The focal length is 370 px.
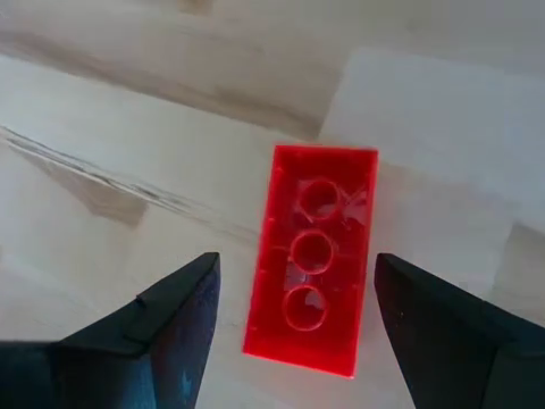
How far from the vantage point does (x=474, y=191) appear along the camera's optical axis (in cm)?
11.7

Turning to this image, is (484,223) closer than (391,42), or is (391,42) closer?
(484,223)

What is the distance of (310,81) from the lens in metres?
0.140

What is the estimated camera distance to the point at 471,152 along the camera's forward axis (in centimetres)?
12.0

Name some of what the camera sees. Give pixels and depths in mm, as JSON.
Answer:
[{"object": "lone red block", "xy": [310, 273], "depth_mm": 102}]

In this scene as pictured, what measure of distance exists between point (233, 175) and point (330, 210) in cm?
4.8

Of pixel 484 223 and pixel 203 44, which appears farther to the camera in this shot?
pixel 203 44

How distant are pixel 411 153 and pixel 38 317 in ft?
0.521

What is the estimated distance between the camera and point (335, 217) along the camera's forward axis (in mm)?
105

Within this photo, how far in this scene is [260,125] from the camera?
0.464 feet

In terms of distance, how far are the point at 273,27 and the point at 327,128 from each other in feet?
0.167

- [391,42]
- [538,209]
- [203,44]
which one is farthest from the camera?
[203,44]

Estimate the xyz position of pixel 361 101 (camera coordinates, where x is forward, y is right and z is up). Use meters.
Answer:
(0.133, 0.032, 0.037)

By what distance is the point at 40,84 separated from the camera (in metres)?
0.178

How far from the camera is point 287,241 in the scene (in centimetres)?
10.8

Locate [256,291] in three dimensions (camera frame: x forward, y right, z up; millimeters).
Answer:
(107, -5, -25)

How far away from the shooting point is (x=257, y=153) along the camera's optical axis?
139 millimetres

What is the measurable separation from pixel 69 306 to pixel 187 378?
9.6cm
